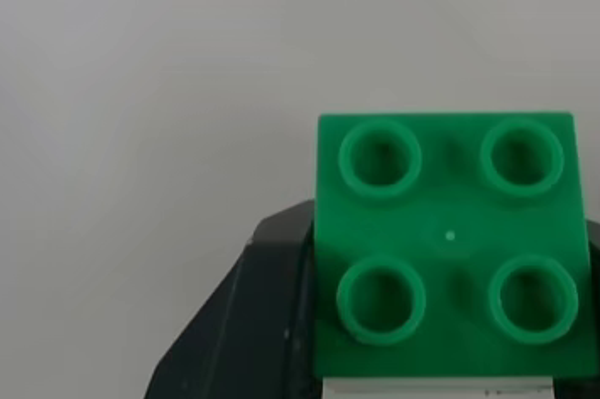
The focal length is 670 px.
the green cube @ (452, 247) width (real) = 3.1 cm
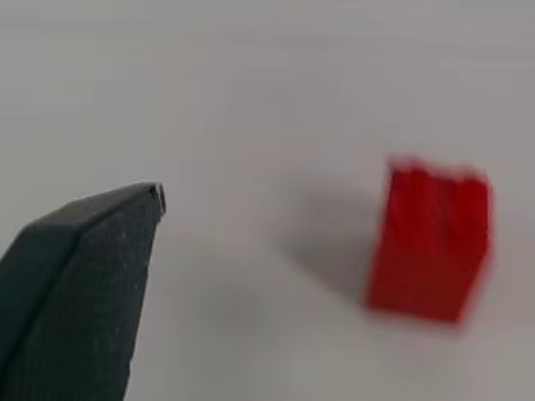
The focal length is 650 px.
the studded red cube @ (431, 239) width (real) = 3.1 cm
